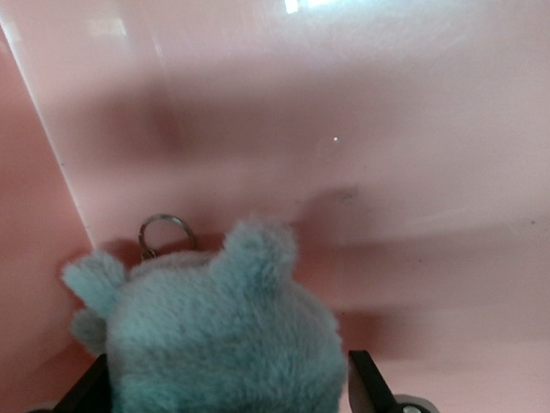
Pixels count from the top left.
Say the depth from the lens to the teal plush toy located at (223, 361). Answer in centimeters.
10.9cm
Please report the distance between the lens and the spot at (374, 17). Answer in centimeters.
12.2cm
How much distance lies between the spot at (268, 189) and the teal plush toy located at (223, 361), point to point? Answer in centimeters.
6.5cm
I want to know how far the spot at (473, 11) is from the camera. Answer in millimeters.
119mm
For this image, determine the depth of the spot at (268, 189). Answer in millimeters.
147mm
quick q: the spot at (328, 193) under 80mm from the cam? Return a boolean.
False
